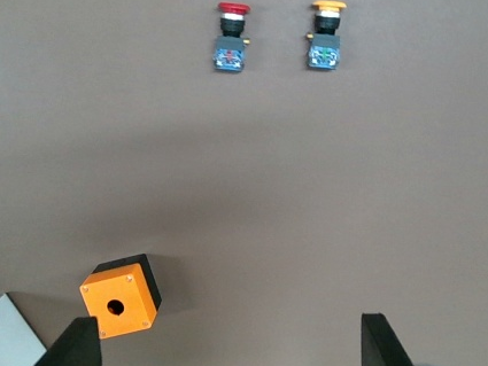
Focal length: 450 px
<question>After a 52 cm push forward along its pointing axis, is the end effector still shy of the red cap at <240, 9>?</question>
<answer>No.</answer>
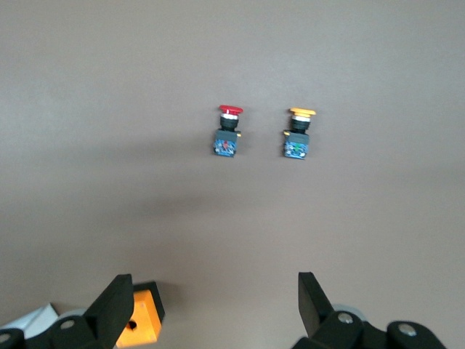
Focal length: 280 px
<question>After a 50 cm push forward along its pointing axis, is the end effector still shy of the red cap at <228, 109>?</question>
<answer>No.</answer>
